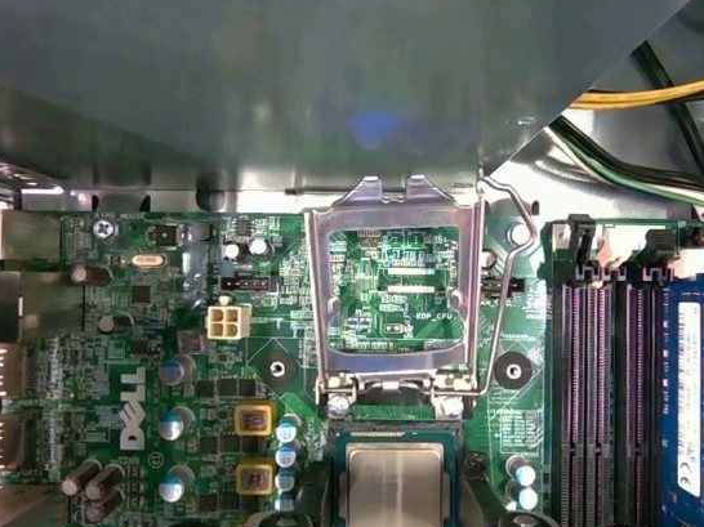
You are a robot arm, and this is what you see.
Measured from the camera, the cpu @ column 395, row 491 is 15.3 centimeters away.
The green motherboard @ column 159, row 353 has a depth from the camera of 16.3 centimeters.
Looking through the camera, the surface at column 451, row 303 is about 15.8 centimeters away.
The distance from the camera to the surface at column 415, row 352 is 15.9 centimeters.
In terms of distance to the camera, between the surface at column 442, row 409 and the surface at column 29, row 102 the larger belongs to the surface at column 442, row 409.
